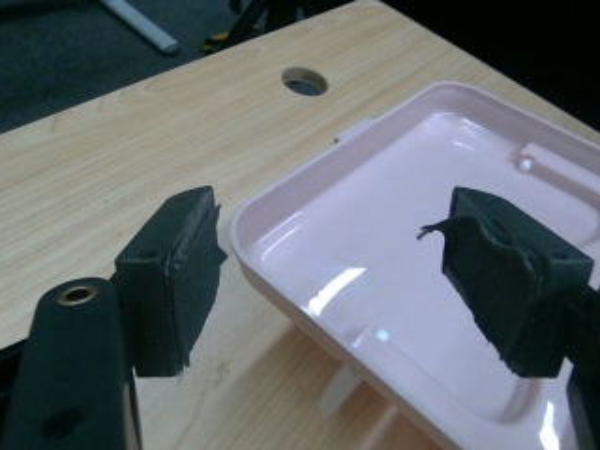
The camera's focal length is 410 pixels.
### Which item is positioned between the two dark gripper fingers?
The shallow pale pink plastic tray or lid

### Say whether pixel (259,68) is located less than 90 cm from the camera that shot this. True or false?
true

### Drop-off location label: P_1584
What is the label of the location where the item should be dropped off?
The item should be dropped off at the location labelled P_1584.

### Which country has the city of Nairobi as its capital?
Nairobi is the capital of Kenya.

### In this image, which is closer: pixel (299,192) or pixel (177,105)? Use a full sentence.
Between pixel (177,105) and pixel (299,192), the nearer to the camera turns out to be pixel (299,192).

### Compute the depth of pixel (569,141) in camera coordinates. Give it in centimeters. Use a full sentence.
Pixel (569,141) appears at a camera distance of 25.4 cm.

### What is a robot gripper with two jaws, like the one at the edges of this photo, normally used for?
It is normally used for grasping and holding objects.

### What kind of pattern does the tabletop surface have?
A light wood grain

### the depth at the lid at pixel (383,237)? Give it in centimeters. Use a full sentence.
The lid at pixel (383,237) appears at a camera distance of 22.5 cm.

